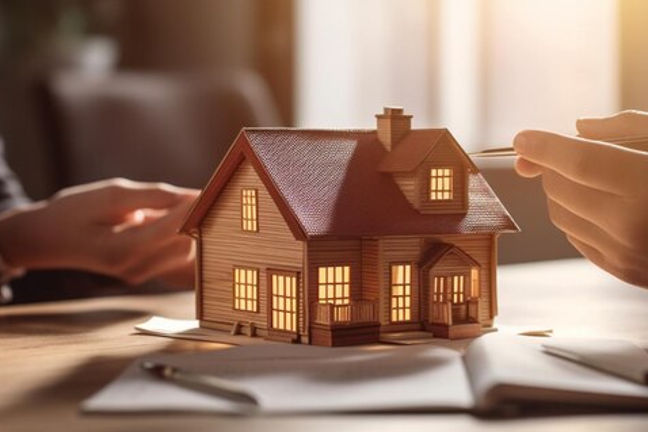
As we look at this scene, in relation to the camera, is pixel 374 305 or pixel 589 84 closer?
pixel 374 305

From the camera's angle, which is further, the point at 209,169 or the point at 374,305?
the point at 209,169

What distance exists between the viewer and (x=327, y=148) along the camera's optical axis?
1.06 m

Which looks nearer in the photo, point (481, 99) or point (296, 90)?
point (481, 99)

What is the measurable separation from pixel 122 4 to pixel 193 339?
4.13m

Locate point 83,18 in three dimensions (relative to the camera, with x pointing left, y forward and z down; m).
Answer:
(1.01, 4.86, -0.83)

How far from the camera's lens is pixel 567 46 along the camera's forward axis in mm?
3235

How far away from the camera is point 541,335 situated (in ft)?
3.53

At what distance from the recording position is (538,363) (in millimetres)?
843

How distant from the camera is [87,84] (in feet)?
7.81

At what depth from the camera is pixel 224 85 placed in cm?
257

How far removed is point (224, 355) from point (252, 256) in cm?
17

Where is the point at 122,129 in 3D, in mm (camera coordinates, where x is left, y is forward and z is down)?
(416, 2400, -179)

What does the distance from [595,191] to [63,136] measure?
1.46 metres

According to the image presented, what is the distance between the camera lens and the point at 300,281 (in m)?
1.00

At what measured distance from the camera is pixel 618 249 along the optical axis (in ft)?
3.58

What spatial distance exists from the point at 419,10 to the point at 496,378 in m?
3.14

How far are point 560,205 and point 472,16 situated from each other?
2.59m

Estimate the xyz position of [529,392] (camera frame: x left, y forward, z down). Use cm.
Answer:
(-14, 76, 12)

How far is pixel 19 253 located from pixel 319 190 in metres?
0.60

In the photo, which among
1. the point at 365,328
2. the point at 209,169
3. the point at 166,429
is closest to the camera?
the point at 166,429

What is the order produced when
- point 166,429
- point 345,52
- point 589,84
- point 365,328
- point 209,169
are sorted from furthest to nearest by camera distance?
point 345,52 > point 589,84 > point 209,169 > point 365,328 > point 166,429

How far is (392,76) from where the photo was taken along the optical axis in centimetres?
391
